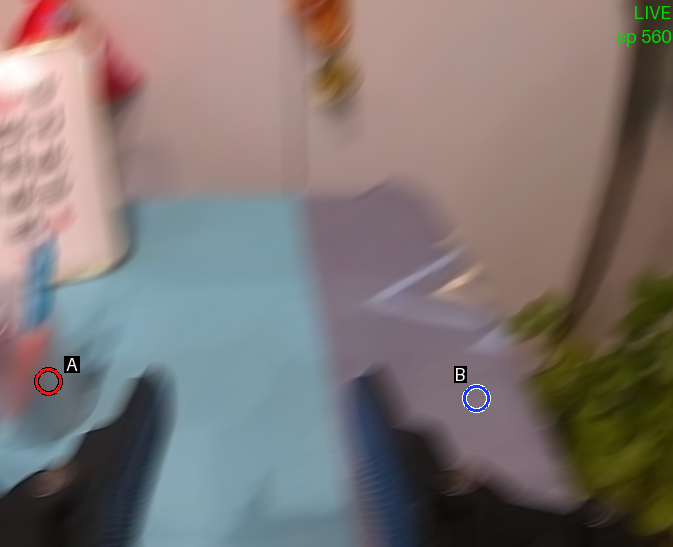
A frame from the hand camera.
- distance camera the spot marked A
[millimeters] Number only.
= 276
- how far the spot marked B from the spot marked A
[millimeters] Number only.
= 300
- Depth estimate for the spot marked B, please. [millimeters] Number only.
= 354
